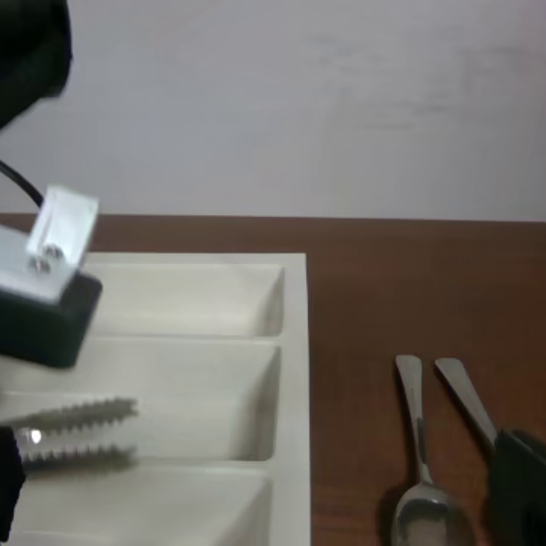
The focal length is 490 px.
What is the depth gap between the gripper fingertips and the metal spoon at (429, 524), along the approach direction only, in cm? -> 10.8 centimeters.
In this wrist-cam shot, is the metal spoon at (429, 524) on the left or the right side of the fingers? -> Right.
